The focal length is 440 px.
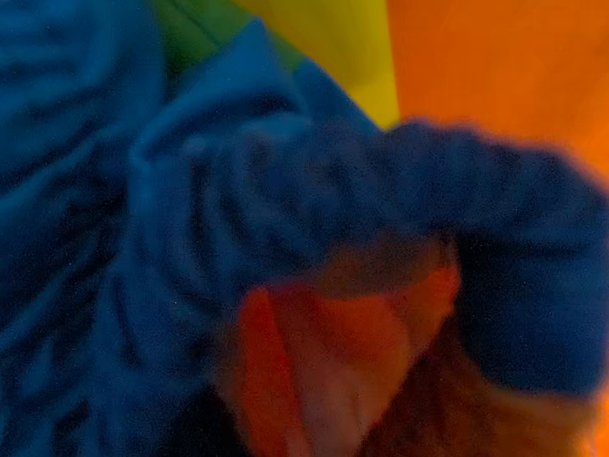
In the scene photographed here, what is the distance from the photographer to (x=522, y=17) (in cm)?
9.5

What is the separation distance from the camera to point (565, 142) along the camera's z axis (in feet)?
0.343

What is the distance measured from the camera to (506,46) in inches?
3.80

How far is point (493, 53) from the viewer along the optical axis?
0.097 m

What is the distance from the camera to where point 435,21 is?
0.309 ft

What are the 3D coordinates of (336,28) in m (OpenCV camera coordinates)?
(0.006, -0.039, 0.093)

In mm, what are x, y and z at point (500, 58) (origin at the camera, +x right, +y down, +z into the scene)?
(41, -33, 98)

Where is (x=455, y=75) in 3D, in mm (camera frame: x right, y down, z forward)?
(32, -30, 99)

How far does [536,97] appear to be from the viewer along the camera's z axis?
101mm

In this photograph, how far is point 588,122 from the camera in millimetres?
103

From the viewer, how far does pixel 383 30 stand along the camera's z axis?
0.310 ft

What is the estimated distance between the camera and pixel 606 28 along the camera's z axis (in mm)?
96
